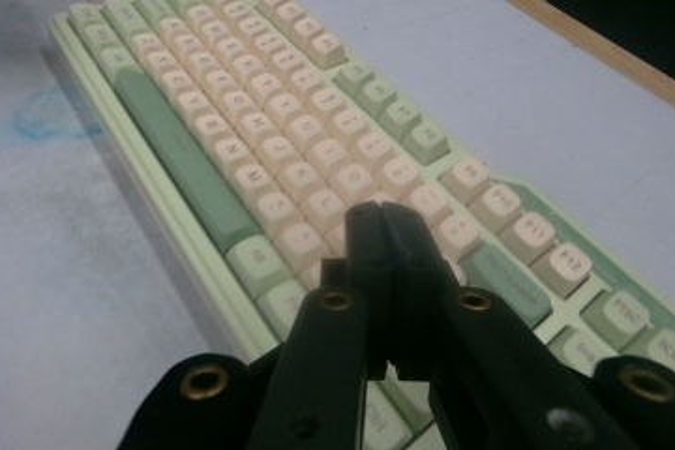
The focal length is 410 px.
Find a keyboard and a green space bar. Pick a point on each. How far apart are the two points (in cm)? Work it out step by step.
Keyboard: pixel (269, 135), depth ≈ 19.6 cm
Green space bar: pixel (224, 218), depth ≈ 16.4 cm
Gap in the image plane ≈ 4.2 cm
Depth gap = 19.6 - 16.4 = 3.2 cm
Straight-line distance = sqrt(gap in the image plane^2 + depth gap^2) = sqrt(4.2^2 + 3.2^2) = 5.3 cm
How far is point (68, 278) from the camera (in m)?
0.168
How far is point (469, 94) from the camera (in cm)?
29.3
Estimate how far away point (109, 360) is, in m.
0.152
